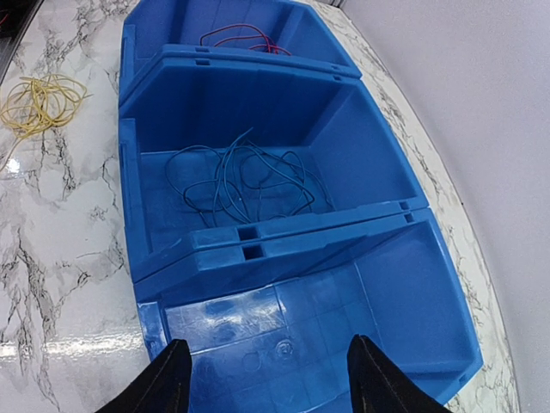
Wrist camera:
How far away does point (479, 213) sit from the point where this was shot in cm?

Depth: 46.0 centimeters.

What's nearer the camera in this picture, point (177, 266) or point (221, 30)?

Point (177, 266), by the look of it.

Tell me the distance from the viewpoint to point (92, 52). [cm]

Roughly 31.5 centimeters.

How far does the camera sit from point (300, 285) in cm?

The camera is 27.6 centimeters from point (300, 285).

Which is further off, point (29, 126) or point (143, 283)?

Point (29, 126) is further.

